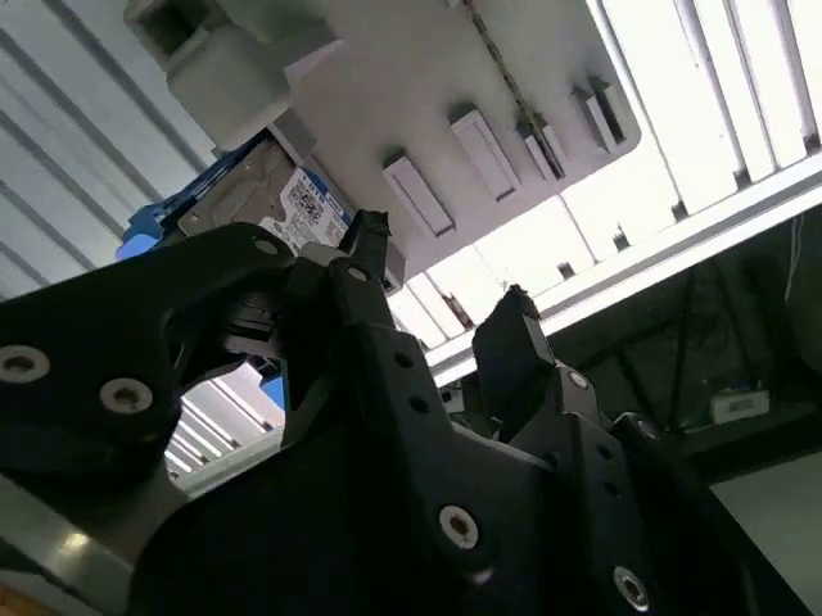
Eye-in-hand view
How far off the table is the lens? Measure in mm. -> 304
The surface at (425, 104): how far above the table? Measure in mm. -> 0
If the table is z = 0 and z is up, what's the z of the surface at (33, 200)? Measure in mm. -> 0
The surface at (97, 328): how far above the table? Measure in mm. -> 250
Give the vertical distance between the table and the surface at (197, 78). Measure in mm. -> 140
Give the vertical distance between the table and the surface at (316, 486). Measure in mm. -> 259
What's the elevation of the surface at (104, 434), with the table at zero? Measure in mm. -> 266
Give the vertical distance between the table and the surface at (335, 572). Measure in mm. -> 271
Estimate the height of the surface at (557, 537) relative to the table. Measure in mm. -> 257
